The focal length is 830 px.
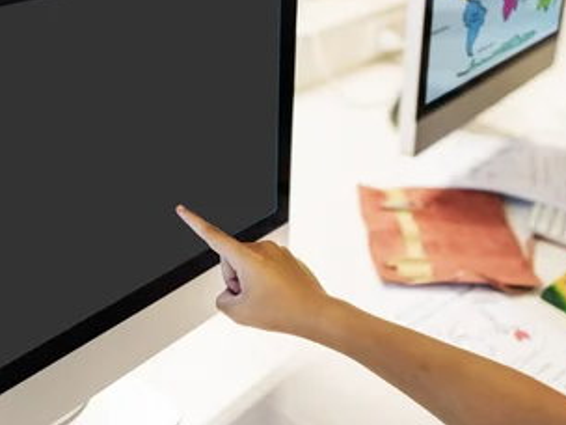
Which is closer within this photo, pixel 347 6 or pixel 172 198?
pixel 172 198

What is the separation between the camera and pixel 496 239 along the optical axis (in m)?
1.17

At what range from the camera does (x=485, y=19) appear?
119 centimetres

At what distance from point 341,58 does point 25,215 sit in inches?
44.8

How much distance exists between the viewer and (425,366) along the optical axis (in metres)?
0.74

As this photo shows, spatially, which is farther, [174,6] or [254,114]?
[254,114]

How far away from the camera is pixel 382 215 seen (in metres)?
1.21

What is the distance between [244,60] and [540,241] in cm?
63

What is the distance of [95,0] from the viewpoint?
2.01 feet

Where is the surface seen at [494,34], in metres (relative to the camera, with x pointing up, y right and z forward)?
(0.27, 0.32, 1.24)

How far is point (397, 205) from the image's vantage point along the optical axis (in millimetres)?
1227

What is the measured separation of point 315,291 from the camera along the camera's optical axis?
0.76m

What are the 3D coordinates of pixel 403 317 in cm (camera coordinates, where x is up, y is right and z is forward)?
(-13, 15, 102)

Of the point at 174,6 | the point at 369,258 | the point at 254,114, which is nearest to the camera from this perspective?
the point at 174,6

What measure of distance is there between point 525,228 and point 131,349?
26.6 inches

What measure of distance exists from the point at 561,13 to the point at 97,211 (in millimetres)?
1033

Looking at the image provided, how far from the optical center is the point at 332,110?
155 cm

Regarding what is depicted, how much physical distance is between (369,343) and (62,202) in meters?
0.29

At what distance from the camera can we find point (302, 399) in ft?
2.94

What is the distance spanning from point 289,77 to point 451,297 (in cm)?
41

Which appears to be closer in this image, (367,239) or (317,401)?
(317,401)

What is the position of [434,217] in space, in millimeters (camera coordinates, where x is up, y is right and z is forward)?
(-7, 222, 1209)

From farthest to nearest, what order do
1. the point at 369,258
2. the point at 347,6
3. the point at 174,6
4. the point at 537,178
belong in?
the point at 347,6, the point at 537,178, the point at 369,258, the point at 174,6
